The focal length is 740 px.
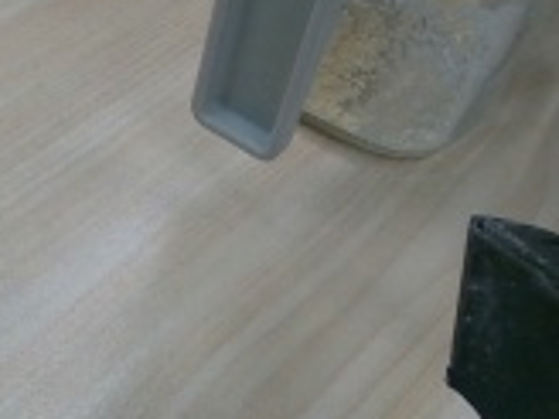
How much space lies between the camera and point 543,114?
22.0cm

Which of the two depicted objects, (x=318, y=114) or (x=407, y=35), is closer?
(x=407, y=35)

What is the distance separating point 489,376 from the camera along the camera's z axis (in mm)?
99

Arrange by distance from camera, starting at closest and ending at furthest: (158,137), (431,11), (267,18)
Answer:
(267,18) < (431,11) < (158,137)

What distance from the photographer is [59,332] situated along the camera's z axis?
14.5 centimetres

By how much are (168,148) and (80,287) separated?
0.046 meters

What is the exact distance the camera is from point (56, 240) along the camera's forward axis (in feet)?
0.519

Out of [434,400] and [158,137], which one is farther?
[158,137]

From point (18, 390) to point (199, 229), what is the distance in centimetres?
5.5

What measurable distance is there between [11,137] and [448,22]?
0.337ft

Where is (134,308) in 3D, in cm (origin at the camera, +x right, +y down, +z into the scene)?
(-3.1, 2.1, 15.3)

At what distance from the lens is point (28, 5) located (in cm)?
20.5

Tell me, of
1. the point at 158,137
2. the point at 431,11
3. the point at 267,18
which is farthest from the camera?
the point at 158,137

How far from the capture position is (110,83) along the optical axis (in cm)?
19.2

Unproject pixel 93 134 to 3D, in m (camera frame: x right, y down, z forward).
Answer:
(-0.046, -0.019, 0.180)

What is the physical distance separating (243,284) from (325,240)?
0.024 meters

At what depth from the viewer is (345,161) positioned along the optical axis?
192mm

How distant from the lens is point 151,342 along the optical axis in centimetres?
14.9

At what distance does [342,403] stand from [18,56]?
0.121 m

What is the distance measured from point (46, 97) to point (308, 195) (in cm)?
7.1

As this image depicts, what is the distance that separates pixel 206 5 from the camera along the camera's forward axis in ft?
0.727

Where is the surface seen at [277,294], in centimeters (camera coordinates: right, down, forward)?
(-0.1, 1.8, 16.3)
